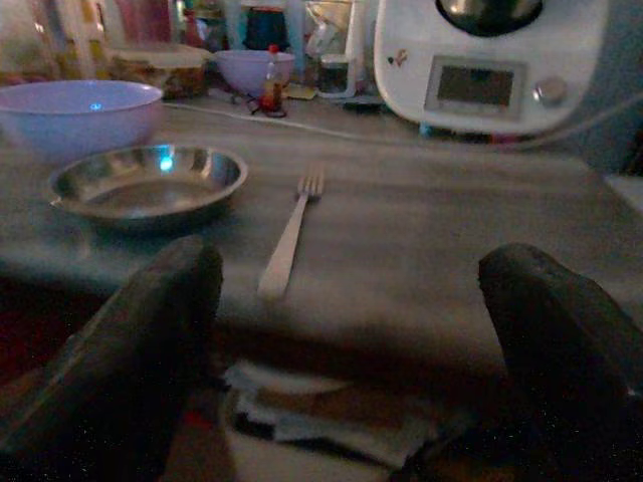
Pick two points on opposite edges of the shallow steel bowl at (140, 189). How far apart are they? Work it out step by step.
Physical size ~ 12.5 cm
Edges: (56, 194), (241, 185)
Size in pixels = sqrt((241 - 56)**2 + (194 - 185)**2) = 185 px
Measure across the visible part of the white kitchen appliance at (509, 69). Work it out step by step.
Physical size ~ 26.5 cm
Edges: (375, 69), (596, 69)
Size in pixels = 596 - 375 = 221 px
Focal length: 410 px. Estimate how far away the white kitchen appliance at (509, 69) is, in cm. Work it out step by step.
Depth = focal length * physical size / size in pixels = 410 * 26.5 / 221 = 49.2 cm
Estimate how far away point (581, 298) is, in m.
0.071
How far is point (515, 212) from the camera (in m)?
0.345
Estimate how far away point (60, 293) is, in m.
0.236
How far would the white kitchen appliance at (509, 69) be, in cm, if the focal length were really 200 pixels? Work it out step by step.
Depth = focal length * physical size / size in pixels = 200 * 26.5 / 221 = 24.0 cm
